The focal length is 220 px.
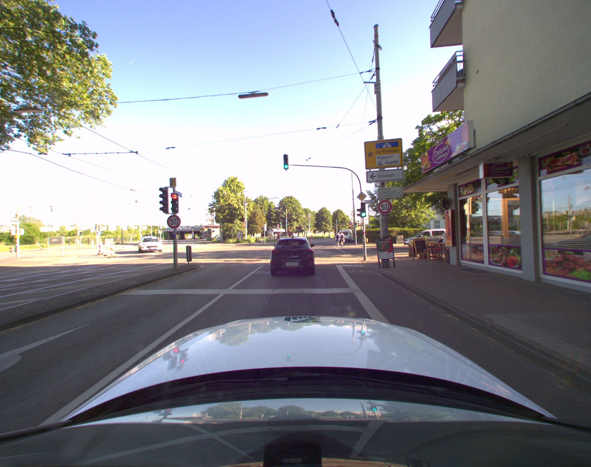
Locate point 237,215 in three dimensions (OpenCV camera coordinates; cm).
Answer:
(-1446, -390, 5192)

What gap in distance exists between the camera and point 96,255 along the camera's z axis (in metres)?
21.8

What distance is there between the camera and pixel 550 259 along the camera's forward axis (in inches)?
205

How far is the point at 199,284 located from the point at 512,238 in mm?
9379

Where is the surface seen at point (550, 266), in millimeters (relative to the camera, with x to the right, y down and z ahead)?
(5902, 799, 5207)

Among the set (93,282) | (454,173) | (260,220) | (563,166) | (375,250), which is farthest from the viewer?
(260,220)

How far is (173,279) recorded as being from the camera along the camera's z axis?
779 cm

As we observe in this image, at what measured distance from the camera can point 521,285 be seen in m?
5.19

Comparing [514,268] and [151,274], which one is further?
[151,274]

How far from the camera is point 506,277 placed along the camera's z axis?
6.01 metres

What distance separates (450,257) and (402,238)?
20.1 metres

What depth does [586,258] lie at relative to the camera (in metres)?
4.51

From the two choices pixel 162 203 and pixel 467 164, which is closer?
pixel 467 164

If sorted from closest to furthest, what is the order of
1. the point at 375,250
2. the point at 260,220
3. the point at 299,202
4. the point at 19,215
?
the point at 375,250
the point at 19,215
the point at 260,220
the point at 299,202

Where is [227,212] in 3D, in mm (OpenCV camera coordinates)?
(-16361, -4369, 50103)

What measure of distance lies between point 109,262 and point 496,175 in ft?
64.8

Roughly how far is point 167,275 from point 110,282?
5.51ft

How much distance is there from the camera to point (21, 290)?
6504mm

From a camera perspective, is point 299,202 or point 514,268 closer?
point 514,268

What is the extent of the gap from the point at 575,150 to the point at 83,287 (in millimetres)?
12987

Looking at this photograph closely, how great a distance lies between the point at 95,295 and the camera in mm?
5291

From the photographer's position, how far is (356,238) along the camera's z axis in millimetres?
30526

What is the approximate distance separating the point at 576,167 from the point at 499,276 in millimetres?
3003
